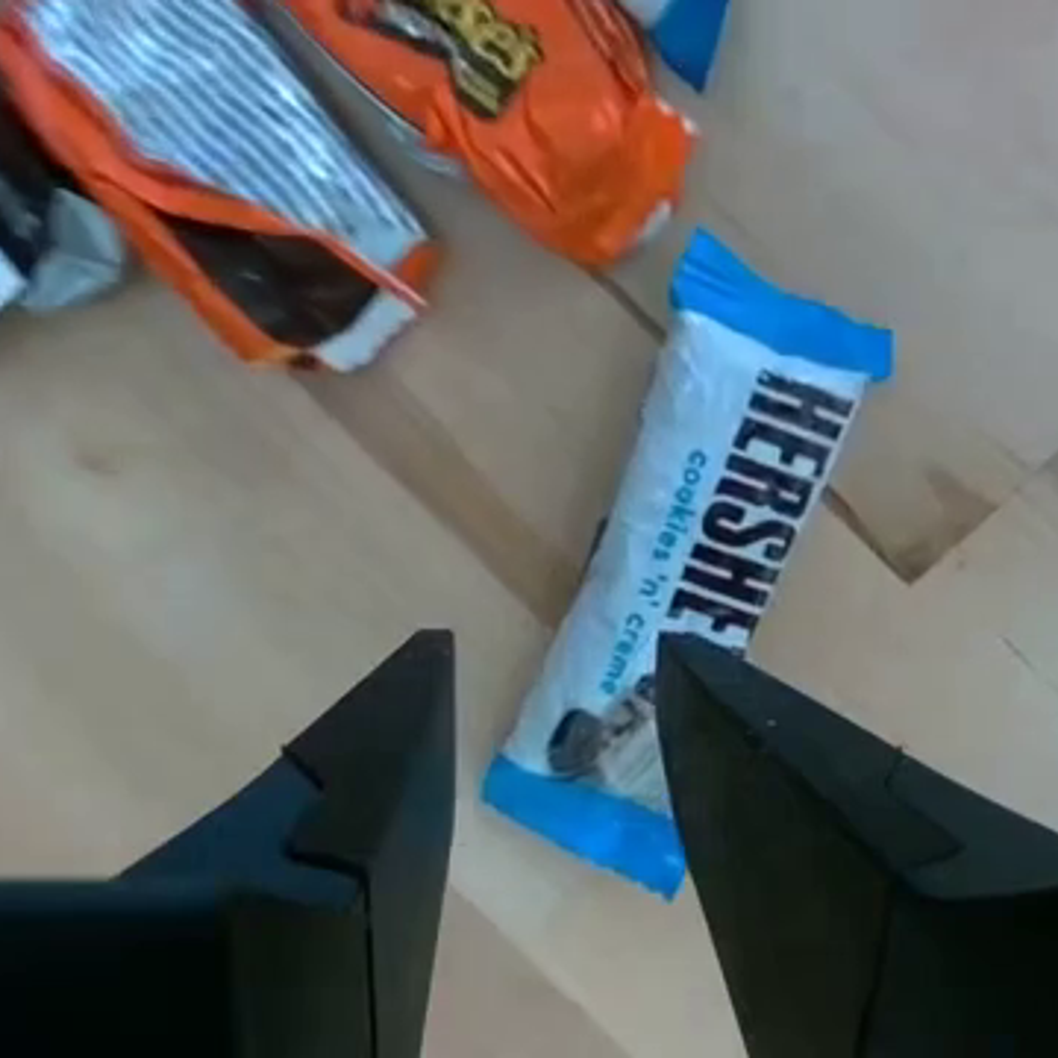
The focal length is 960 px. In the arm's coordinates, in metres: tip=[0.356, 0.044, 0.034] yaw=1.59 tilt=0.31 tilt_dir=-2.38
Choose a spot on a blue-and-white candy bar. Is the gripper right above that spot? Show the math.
Blue-and-white candy bar: at (703, 589)
Spot straight below the gripper: (611, 626)
Error right in the image ≈ 0.013 m
Error up in the image ≈ 0.006 m
Image right, in the arm's axes = (cos(yaw), sin(yaw)) = (cos(1.59), sin(1.59)) = (-0.019, 1.000)
Image up, in the arm's axes = (-sin(yaw), cos(yaw)) = (-1.000, -0.019)
Move = error right · image right + error up · image up = 0.013 · (-0.019, 1.000) + 0.006 · (-1.000, -0.019) = (-0.006, 0.013) m
New position = tip + move = (0.356, 0.044) + (-0.006, 0.013) = (0.350, 0.057) m
Distance to move = √((-0.006)² + 0.013²) = 0.014 m
Lined up (within 0.02 m)? 0.014 < 0.02, so yes
